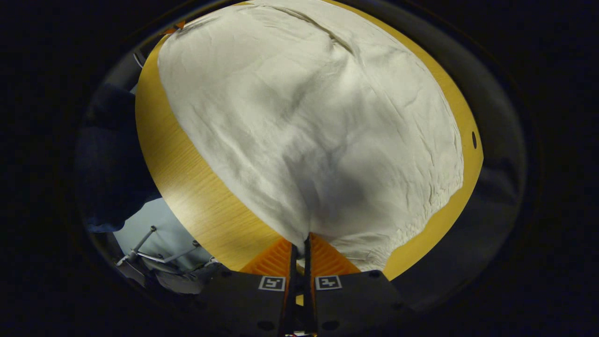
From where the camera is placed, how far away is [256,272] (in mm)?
71

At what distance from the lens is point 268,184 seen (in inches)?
4.75

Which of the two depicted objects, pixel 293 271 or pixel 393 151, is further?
pixel 393 151

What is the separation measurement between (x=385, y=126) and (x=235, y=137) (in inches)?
5.59

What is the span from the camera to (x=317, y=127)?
0.121 metres

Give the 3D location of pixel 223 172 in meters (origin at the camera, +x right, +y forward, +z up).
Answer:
(-0.066, 0.120, 0.000)

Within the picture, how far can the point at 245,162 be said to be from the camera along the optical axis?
11.9cm

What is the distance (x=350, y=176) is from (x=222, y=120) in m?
0.127

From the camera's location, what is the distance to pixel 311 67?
0.114 meters

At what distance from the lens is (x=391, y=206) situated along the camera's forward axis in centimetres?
13.4

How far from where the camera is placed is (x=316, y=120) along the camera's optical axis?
4.72 inches

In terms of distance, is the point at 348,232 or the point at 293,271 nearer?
the point at 293,271

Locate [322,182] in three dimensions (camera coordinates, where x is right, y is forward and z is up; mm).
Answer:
(19, 127, -10)

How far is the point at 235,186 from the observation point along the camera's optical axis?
0.121 meters

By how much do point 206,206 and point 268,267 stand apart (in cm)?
9.3

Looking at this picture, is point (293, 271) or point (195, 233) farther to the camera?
point (195, 233)

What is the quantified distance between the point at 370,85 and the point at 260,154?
0.140 metres

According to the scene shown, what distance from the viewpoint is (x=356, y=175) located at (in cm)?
12.8

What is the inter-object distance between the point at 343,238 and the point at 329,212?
3.7 cm

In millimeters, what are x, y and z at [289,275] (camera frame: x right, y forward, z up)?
(-6, 69, -70)

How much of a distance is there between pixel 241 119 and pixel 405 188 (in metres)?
0.181
